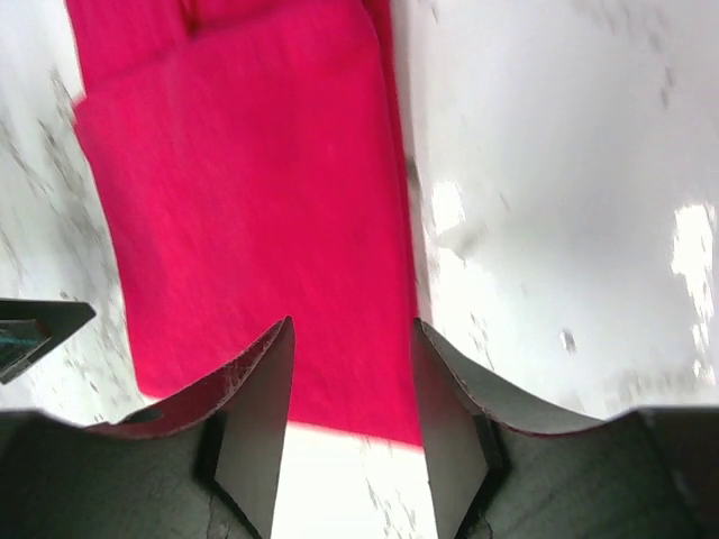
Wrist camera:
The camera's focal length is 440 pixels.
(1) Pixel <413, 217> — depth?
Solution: 196 mm
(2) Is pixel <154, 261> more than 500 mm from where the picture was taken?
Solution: no
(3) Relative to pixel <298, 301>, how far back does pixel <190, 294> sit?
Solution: 35 mm
